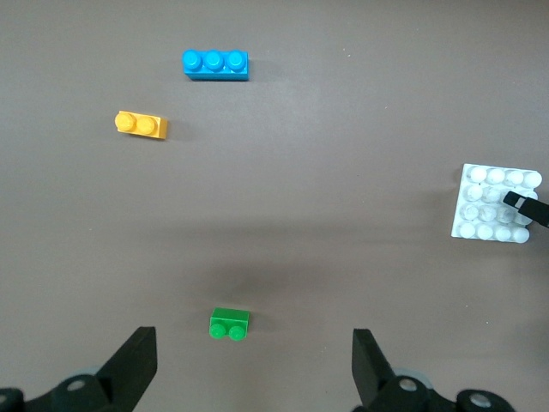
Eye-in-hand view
> Of the yellow block at [143, 124] and the green brick at [227, 322], which has the smaller depth? Answer in a sentence.
Looking at the yellow block at [143, 124] and the green brick at [227, 322], what sits nearer the lens is the yellow block.
> How much does the green brick at [227, 322] measure along its longest side? Use centimetres. Answer in a sentence.
The estimated length of the green brick at [227, 322] is 6 cm.
> Tell me how wide the yellow block at [143, 124] is. Use centimetres. Tell me briefly.
Measured across, the yellow block at [143, 124] comes to 3 cm.
> How long is the yellow block at [143, 124] please? Use centimetres. Answer in a sentence.
The estimated length of the yellow block at [143, 124] is 7 cm.
> teleop here, will the green brick at [227, 322] fit between the pads at 9.1 cm open?
Yes.
